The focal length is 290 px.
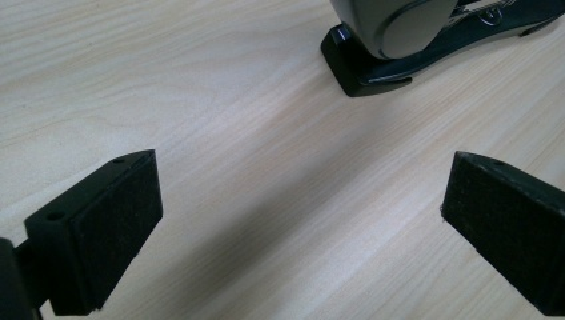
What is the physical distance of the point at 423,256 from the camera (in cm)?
16.7

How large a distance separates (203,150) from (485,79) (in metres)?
0.22

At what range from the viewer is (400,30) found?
12.3 cm

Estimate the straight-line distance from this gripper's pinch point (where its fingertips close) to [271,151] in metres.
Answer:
0.06

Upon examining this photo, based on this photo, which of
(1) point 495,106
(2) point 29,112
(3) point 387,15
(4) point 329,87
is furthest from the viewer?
(1) point 495,106

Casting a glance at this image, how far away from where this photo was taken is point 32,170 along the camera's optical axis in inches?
5.42

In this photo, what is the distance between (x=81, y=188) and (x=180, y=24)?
0.477 ft

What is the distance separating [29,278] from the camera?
0.05 metres

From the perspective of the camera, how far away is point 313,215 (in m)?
0.16

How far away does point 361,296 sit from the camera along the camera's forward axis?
152 mm

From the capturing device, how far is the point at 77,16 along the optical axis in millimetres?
166

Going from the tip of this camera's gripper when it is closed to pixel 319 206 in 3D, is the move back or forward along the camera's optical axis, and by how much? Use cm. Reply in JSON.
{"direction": "forward", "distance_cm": 5.1}

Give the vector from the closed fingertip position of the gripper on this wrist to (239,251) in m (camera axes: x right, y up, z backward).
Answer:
(-0.032, -0.044, -0.035)

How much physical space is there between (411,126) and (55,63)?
0.21m

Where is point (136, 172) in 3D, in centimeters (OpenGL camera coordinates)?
(-3.9, -0.3, -7.7)

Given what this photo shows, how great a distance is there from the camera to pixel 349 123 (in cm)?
18.3

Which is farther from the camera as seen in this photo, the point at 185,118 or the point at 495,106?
the point at 495,106

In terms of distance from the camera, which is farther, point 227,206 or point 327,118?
point 327,118

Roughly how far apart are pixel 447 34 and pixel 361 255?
165mm

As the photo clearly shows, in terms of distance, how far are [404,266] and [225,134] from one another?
0.12 m

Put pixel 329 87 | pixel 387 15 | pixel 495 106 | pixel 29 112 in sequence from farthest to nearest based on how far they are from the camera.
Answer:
1. pixel 495 106
2. pixel 329 87
3. pixel 29 112
4. pixel 387 15

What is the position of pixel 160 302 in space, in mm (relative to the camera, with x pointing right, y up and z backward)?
(-56, -65, -132)

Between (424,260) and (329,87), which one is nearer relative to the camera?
(424,260)

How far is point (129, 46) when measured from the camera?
6.58 inches

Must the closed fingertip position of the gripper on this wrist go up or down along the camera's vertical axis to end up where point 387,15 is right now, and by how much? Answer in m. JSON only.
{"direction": "up", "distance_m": 0.058}

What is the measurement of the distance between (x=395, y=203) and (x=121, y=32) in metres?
0.19

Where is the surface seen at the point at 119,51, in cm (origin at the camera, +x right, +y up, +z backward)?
(-9.4, 6.2, -16.5)
